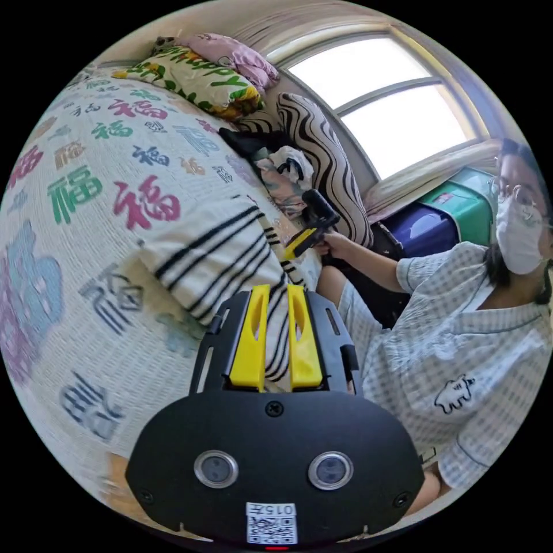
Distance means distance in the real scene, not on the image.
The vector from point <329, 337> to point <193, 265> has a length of 0.164 meters.
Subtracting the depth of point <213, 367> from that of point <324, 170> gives 0.478 meters.
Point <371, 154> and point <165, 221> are 1.357 meters apart.
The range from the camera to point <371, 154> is 0.843 meters.
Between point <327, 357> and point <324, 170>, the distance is 0.688 meters.
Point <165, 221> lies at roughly 0.185 meters from the camera.
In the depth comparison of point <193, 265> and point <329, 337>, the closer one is point <329, 337>.
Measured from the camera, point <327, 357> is 0.069 meters away.
